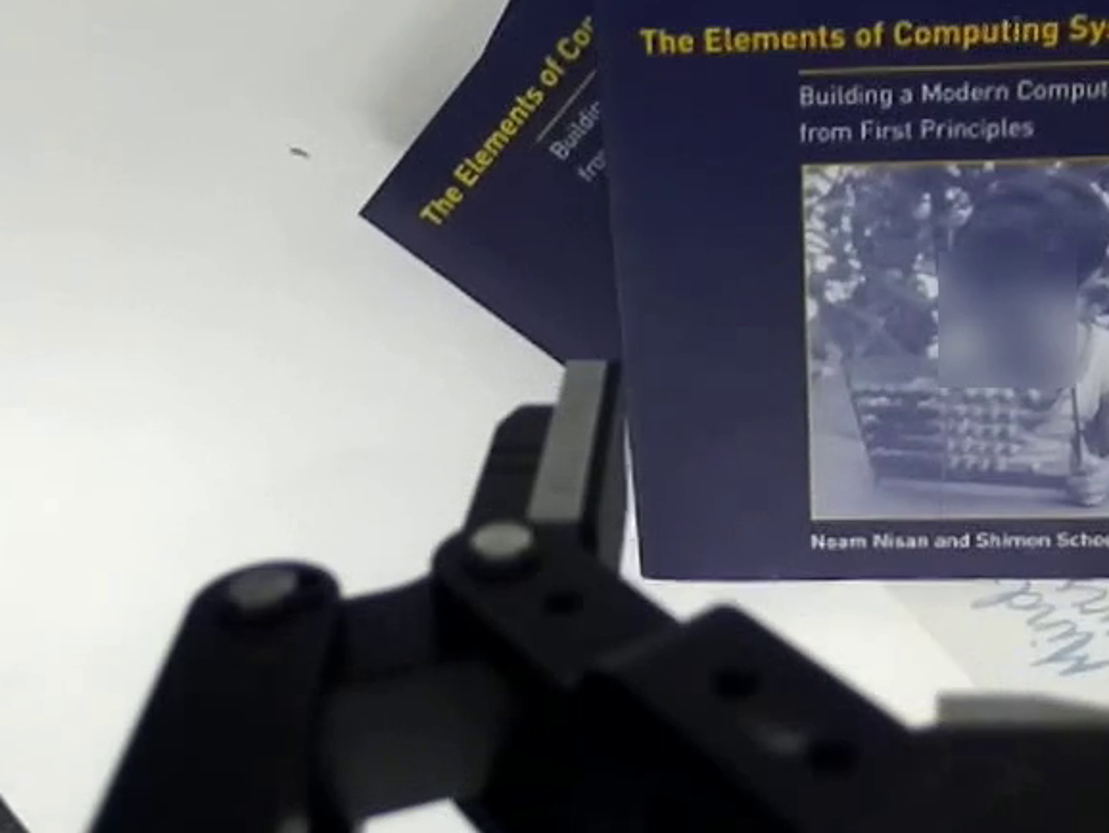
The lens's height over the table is 18.0 inches.
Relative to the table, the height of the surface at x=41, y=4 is 0.0 inches.
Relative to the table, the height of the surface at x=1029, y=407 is 2.1 inches.
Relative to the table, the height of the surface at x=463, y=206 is 1.5 inches.
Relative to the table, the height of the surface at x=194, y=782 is 15.5 inches.
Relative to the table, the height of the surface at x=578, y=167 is 1.5 inches.
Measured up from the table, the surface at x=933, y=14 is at 2.2 inches.
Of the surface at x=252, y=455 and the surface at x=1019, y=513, the surface at x=1019, y=513 is higher.
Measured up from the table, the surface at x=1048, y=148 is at 2.2 inches.
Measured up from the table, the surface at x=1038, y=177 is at 2.1 inches.
